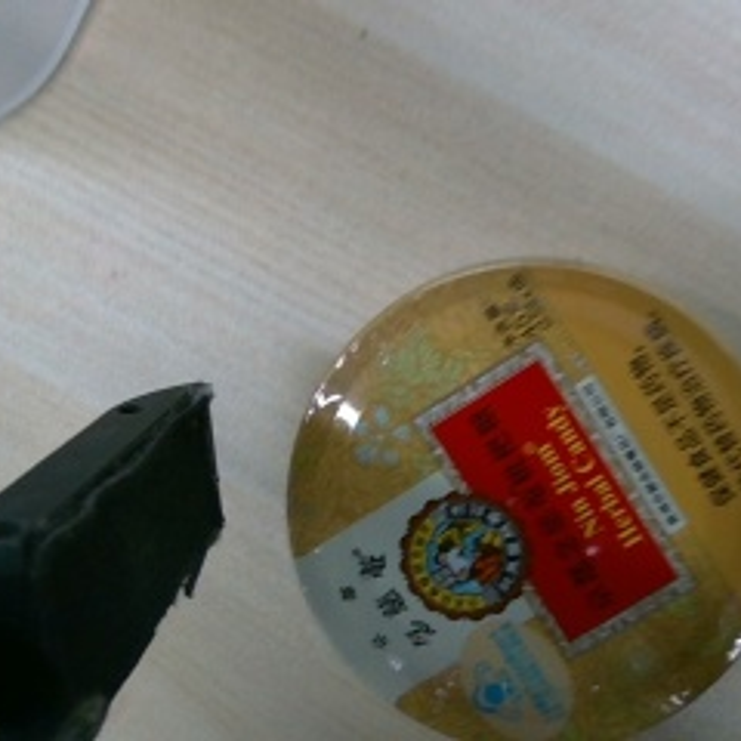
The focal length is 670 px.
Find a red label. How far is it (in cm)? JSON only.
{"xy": [514, 439], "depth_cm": 9.5}
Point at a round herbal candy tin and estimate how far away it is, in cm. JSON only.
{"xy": [538, 470], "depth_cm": 9.5}
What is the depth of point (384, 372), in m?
0.095
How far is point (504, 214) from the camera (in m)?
0.114
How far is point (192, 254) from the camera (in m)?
0.117
